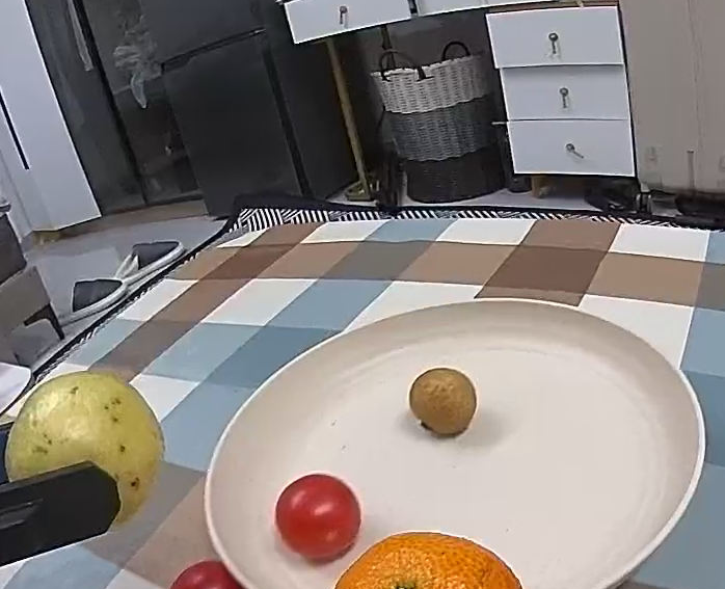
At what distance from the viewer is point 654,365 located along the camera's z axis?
0.272 meters

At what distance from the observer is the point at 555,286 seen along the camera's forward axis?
41.5cm

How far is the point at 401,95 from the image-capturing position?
7.290 feet

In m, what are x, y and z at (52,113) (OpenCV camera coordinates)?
(-1.717, -1.117, 3.202)

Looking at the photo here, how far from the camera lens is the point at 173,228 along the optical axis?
320.9 centimetres

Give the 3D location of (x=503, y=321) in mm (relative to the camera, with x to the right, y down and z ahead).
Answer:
(77, 14, 345)

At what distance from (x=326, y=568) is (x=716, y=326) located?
10.20 inches

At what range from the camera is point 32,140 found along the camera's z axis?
3386 millimetres

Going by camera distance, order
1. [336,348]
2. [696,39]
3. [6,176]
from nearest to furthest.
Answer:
[336,348] < [696,39] < [6,176]

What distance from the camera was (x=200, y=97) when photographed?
2497mm

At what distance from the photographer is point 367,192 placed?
2.577 metres

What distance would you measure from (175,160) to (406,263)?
279.4cm

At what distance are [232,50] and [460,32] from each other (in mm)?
890

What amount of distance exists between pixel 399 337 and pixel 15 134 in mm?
3889

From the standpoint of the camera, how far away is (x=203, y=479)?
319 mm

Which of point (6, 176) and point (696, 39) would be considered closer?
point (696, 39)

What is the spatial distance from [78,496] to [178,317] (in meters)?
0.408

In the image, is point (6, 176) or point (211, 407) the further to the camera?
point (6, 176)

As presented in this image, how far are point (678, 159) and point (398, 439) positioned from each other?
1.986m

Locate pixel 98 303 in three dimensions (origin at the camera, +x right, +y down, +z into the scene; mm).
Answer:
(-935, -11, 2140)

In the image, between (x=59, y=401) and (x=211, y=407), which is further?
(x=211, y=407)

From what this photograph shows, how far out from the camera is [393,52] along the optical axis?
99.44 inches

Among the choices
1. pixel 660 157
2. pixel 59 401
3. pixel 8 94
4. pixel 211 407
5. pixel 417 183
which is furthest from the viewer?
pixel 8 94
